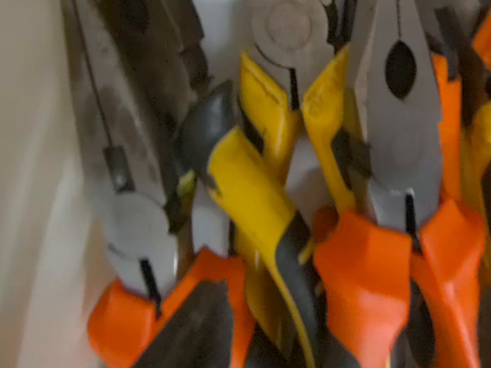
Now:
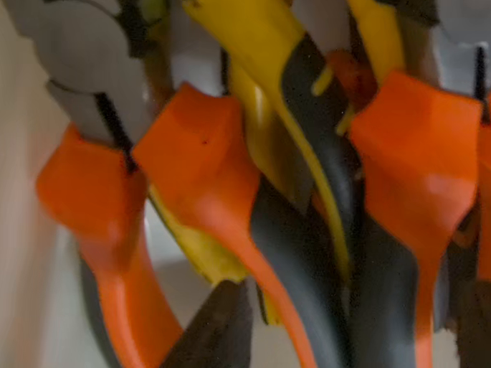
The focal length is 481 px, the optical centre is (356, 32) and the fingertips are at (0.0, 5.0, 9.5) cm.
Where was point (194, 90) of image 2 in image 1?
[210, 252]
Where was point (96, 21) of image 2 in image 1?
[148, 208]
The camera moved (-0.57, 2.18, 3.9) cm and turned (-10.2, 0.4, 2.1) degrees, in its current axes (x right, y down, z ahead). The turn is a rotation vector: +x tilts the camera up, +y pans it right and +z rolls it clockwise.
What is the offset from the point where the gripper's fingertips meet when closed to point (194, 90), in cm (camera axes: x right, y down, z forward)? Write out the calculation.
Same point in image 1: (210, 252)
Lens distortion: small, but non-square pixels can throw off triangulation
Depth ≈ 9.4 cm
Right of the camera = (x - centre x) · depth / focal length = (194 - 356) · 9.4 / 481 = -3.2 cm
Down from the camera = (y - centre y) · depth / focal length = (90 - 32) · 9.4 / 481 = 1.1 cm
Offset = (right, down, depth) - fingertips = (-3.2, 1.1, 9.4) - (0.0, 5.0, 9.5) = (-3.2, -3.9, -0.1) cm
Between the fingers? no
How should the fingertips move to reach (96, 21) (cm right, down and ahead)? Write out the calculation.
Same point in image 1: (148, 208)
Lens distortion: small, but non-square pixels can throw off triangulation
Depth ≈ 8.0 cm
Right of the camera = (x - centre x) · depth / focal length = (96 - 356) · 8.0 / 481 = -4.3 cm
Down from the camera = (y - centre y) · depth / focal length = (21 - 32) · 8.0 / 481 = -0.2 cm
Offset = (right, down, depth) - fingertips = (-4.3, -0.2, 8.0) - (0.0, 5.0, 9.5) = (-4.3, -5.2, -1.5) cm
Between the fingers? no
